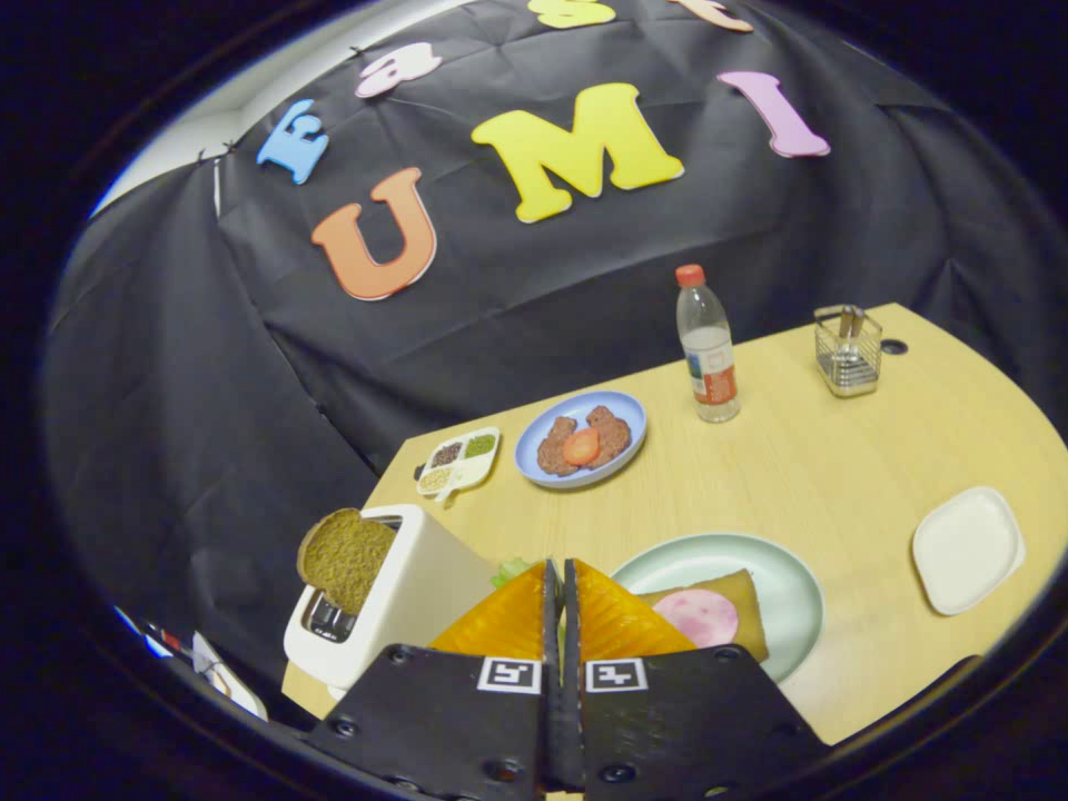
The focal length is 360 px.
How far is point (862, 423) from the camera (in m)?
0.344
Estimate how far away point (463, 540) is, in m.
0.452
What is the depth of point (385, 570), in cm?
20.9
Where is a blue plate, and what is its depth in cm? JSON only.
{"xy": [620, 402], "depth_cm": 57.7}
